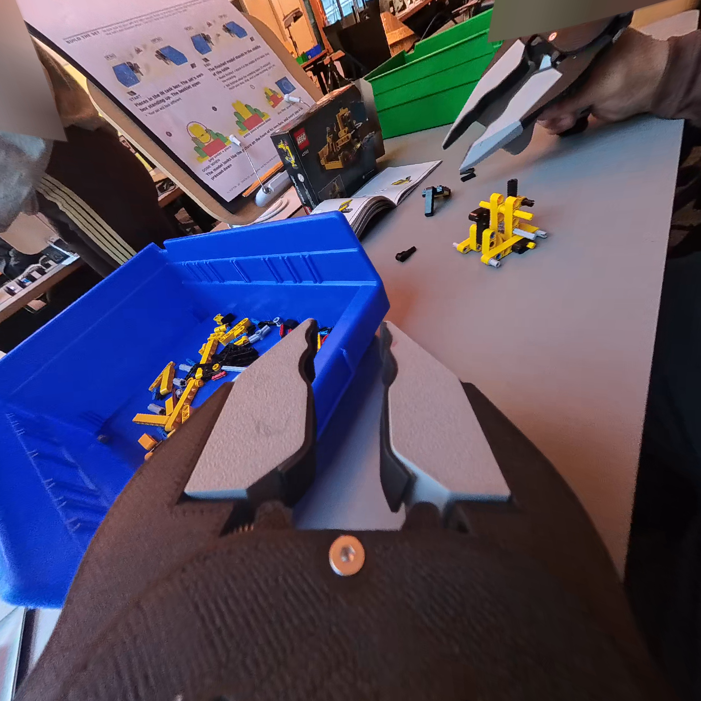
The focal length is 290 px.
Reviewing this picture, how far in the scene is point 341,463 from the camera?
0.188 metres

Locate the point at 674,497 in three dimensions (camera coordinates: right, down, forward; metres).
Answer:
(0.256, 0.116, 0.232)

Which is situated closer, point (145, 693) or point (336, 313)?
point (145, 693)

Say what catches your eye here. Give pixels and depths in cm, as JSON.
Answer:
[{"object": "grey table", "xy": [512, 341], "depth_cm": 19.8}, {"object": "printed instruction sheet", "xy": [182, 91], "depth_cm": 39.6}, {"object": "part-built yellow model", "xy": [500, 231], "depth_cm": 26.5}, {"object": "blue bin", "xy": [95, 360], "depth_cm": 30.6}]

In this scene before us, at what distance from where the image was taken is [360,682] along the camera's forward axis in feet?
0.125

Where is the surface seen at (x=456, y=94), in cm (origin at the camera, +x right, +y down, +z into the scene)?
(17.5, -42.4, 48.7)

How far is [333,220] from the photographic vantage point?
18.8cm

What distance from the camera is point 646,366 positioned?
0.514 ft

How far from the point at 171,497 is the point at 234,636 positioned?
0.103 feet

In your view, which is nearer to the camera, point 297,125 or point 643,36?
point 643,36

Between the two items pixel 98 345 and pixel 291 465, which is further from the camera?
pixel 98 345

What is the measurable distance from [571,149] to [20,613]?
625mm

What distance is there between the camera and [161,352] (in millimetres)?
356

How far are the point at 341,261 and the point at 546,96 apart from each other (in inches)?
9.90

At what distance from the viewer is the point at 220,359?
30.3cm

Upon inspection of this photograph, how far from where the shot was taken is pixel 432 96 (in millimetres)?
507

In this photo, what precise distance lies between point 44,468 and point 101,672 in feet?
0.715

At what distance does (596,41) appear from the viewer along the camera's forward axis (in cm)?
24.2
